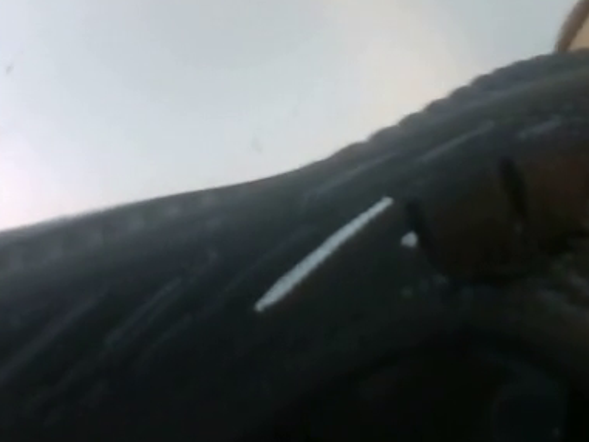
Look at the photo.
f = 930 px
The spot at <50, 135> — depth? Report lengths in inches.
15.9 in
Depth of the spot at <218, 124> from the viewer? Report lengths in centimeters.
39.9 cm
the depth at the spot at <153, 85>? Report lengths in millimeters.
405 mm
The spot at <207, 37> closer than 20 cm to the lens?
no
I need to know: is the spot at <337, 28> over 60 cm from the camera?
no
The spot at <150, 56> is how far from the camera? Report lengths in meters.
0.408 m
